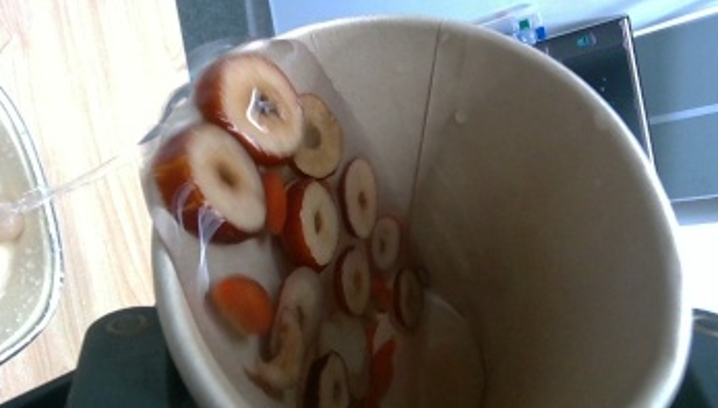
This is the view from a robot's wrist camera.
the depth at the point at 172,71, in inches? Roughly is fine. 18
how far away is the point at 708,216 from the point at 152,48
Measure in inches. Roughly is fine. 79
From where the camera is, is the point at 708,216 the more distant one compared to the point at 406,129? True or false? true
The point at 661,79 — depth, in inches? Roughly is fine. 63
